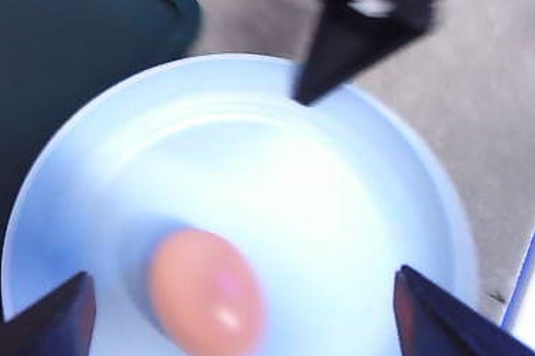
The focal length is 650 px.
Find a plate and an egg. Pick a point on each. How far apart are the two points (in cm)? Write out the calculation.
Plate: at (329, 195), depth: about 32.7 cm
Egg: at (205, 293), depth: about 27.0 cm
Difference in the image plane: about 6.8 cm
Depth difference = 32.7 - 27.0 = 5.7 cm
Total distance = sqrt(difference in the image plane^2 + depth difference^2) = sqrt(6.8^2 + 5.7^2) = 8.9 cm
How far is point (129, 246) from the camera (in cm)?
30.5
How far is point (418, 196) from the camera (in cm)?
31.8
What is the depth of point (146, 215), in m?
0.313
